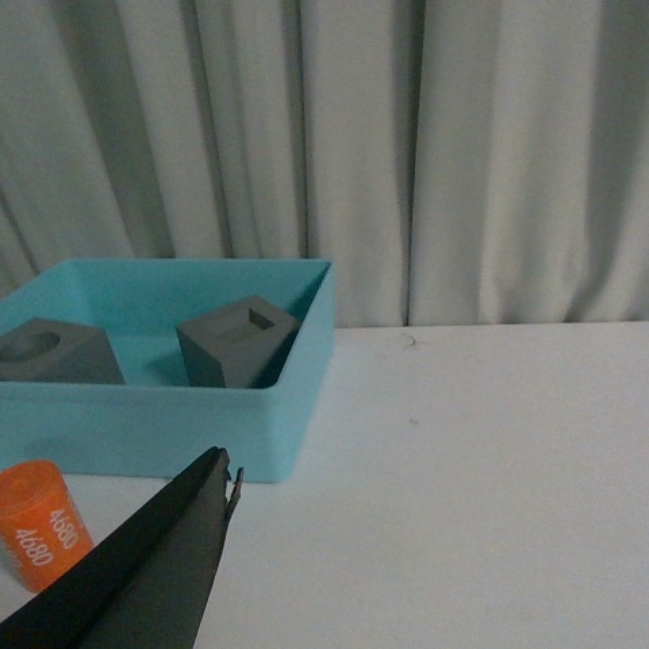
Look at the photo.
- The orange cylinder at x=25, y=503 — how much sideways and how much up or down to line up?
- Left by 230 mm / down by 189 mm.
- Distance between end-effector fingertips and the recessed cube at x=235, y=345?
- Approx. 402 mm.
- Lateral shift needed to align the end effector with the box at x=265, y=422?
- Left by 96 mm.
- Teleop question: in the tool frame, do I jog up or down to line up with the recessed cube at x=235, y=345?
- Down.
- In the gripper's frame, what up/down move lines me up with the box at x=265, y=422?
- Down by 191 mm.
